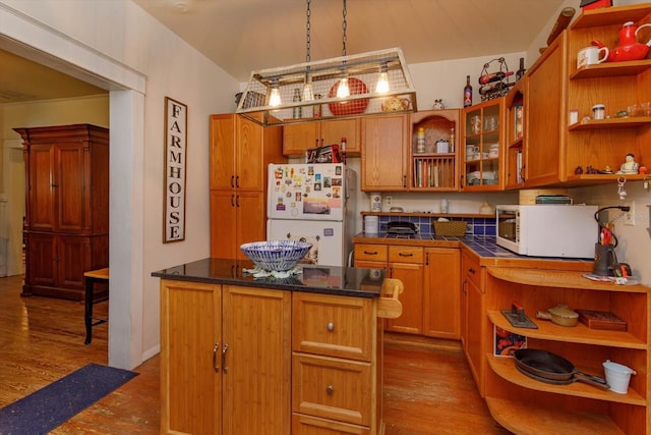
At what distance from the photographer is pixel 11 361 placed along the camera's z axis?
8.55 feet

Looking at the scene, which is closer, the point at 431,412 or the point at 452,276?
the point at 431,412

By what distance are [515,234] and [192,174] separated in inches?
111

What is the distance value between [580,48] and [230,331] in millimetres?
2232

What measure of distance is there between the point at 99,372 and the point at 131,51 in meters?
2.42

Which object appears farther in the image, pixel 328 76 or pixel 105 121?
pixel 105 121

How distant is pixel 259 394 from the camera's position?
1521 mm

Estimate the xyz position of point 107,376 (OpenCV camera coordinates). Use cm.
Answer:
(-160, 116, 242)

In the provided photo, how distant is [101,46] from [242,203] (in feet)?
5.56

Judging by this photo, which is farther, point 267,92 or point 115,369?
point 115,369

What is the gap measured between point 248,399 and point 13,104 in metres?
6.11

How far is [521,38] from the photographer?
2.96 meters

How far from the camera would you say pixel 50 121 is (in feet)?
15.8

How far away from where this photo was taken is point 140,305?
103 inches

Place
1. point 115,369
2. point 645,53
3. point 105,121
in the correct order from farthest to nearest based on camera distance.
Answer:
1. point 105,121
2. point 115,369
3. point 645,53

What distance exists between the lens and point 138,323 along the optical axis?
2.61 m

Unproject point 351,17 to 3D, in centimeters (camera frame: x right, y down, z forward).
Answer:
(21, -160, 265)

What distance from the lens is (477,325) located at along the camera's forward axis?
87.2 inches

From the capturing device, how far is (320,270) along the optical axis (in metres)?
1.76

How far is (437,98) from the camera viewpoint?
3488mm

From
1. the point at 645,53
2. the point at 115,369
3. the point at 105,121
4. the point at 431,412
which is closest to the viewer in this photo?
the point at 645,53

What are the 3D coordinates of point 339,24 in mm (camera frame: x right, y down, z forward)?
(114, -1593, 2738)

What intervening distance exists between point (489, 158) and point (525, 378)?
6.12 ft
